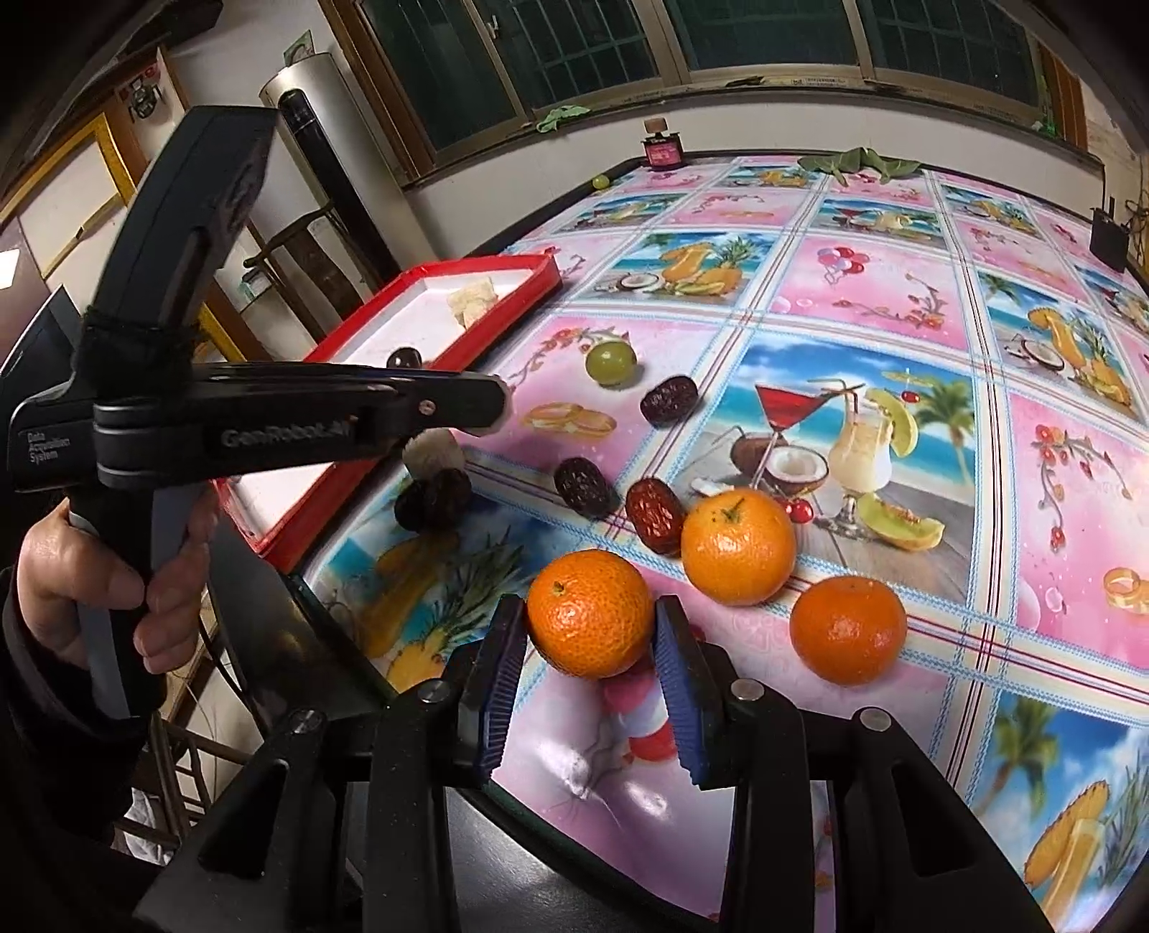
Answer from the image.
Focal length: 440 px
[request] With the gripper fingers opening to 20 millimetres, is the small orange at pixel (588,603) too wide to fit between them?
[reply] yes
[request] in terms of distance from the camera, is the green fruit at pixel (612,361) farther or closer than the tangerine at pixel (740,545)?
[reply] farther
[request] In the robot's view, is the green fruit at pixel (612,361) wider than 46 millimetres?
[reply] no
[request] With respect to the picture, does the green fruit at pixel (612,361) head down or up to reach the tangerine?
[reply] down
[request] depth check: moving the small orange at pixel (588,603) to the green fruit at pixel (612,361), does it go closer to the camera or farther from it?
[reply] farther
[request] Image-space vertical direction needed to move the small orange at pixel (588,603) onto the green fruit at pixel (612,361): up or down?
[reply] up
